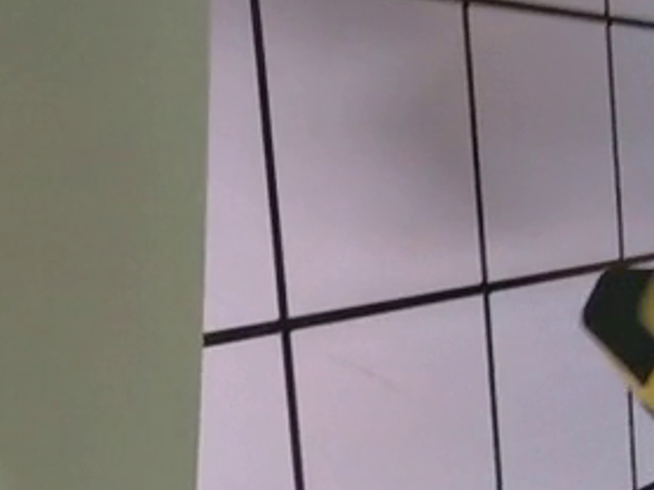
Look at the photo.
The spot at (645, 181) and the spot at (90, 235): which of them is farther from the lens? spot at (645, 181)
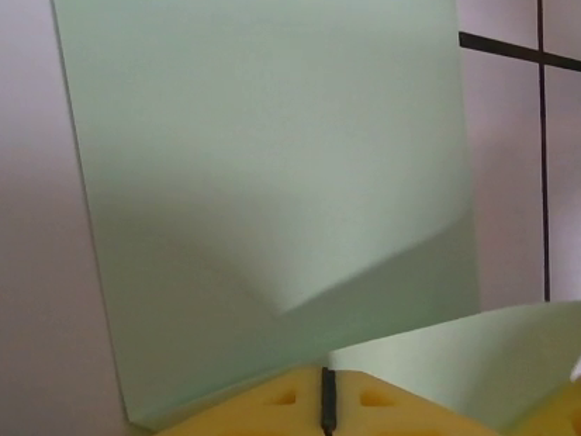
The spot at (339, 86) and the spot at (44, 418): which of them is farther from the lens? spot at (339, 86)
